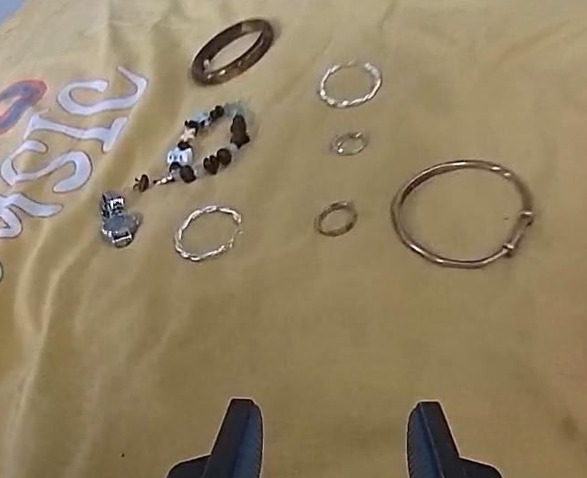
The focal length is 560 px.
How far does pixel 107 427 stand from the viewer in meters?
0.234

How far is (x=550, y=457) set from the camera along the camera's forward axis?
17.2 cm

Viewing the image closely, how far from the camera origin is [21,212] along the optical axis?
37.0 cm

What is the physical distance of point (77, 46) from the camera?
554 mm

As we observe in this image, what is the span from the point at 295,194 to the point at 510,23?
0.656ft

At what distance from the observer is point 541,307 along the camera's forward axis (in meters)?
0.213

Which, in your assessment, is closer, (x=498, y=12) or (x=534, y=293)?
(x=534, y=293)

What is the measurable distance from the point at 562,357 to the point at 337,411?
9.1cm

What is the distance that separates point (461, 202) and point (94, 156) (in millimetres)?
269

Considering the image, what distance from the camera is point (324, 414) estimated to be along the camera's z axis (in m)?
0.213

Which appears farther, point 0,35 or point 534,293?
point 0,35

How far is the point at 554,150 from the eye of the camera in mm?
266

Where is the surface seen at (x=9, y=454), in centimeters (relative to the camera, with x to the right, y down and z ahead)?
(-14.4, 10.4, 23.9)

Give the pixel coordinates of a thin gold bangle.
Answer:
(461, 211)

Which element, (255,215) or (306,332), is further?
(255,215)

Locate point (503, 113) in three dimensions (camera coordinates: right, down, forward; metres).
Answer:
(0.117, -0.072, 0.295)

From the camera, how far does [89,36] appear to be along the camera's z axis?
0.557 meters

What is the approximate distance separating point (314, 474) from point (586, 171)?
19.2cm
